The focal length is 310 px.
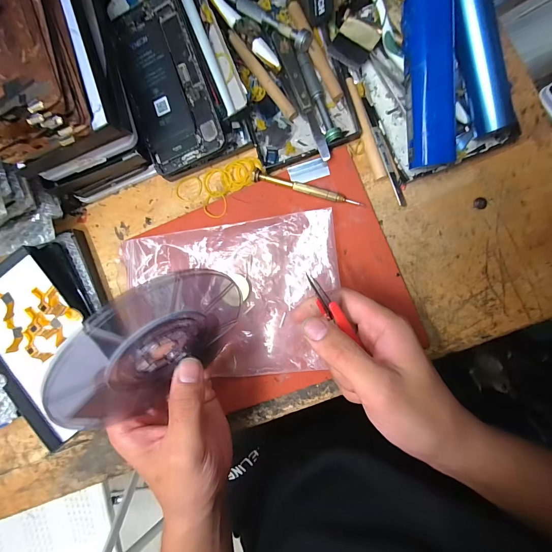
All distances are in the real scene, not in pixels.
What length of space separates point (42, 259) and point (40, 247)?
22mm

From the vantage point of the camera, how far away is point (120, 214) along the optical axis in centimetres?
33.4

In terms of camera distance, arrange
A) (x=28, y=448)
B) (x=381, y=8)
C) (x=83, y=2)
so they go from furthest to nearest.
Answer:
(x=28, y=448) → (x=381, y=8) → (x=83, y=2)

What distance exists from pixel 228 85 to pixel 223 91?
1.0 cm

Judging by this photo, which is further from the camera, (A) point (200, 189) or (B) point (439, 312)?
(A) point (200, 189)

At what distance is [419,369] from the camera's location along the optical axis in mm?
196

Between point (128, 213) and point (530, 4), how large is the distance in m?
0.513

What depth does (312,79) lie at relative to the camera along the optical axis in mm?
291

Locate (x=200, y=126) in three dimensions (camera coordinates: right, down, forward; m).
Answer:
(-0.070, -0.138, 0.287)

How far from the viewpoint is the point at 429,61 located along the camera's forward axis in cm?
24.4

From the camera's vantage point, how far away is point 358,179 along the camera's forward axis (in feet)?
0.975

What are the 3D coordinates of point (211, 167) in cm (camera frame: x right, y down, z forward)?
(-6.7, -11.2, 32.0)

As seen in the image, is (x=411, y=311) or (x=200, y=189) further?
(x=200, y=189)

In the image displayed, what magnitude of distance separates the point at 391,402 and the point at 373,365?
23 millimetres

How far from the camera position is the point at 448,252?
286mm

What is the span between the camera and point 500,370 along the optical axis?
78.2 centimetres

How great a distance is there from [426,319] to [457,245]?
7.4 centimetres

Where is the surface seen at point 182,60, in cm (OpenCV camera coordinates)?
(-8.6, -19.8, 28.4)

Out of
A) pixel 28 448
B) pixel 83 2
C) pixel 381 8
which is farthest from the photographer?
pixel 28 448

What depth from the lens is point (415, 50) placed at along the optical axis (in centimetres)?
24.5

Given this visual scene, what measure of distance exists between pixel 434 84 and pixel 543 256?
17.7 cm

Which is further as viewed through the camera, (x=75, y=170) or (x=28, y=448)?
(x=28, y=448)

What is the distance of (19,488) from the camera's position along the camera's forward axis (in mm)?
335
